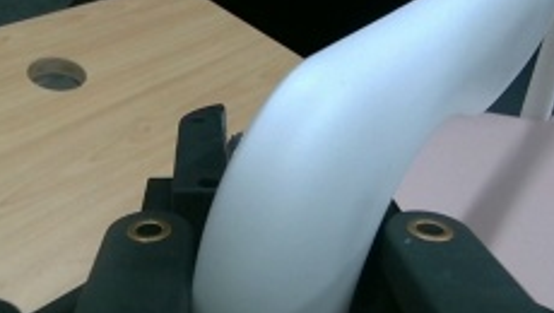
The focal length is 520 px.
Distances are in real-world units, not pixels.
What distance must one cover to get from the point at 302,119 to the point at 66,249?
28.5cm

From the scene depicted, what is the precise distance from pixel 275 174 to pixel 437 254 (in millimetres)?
25

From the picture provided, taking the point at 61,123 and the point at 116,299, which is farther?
the point at 61,123

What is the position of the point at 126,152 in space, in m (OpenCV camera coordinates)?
(-0.118, -0.003, 0.398)

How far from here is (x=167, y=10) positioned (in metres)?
0.583

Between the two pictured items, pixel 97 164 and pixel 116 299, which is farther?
pixel 97 164

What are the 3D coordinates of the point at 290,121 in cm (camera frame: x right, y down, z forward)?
(0.2, -0.5, 7.5)

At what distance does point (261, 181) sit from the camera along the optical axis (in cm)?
7.3

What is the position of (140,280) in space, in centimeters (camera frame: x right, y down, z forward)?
(-1.8, 1.6, 6.6)

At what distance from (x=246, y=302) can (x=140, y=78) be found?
1.411 ft

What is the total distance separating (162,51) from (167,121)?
11.1cm

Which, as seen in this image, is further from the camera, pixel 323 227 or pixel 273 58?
pixel 273 58

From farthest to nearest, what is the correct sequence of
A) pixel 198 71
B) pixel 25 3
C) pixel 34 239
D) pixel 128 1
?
1. pixel 25 3
2. pixel 128 1
3. pixel 198 71
4. pixel 34 239

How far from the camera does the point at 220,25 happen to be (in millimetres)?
596

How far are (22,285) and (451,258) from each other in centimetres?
28.2

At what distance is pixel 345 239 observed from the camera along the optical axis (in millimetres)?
77

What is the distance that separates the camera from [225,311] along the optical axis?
73 millimetres

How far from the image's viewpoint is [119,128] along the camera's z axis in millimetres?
415

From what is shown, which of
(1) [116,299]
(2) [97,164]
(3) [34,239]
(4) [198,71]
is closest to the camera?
(1) [116,299]

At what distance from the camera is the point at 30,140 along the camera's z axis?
0.373 meters

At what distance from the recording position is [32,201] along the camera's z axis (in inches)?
13.18

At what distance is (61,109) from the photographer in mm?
409
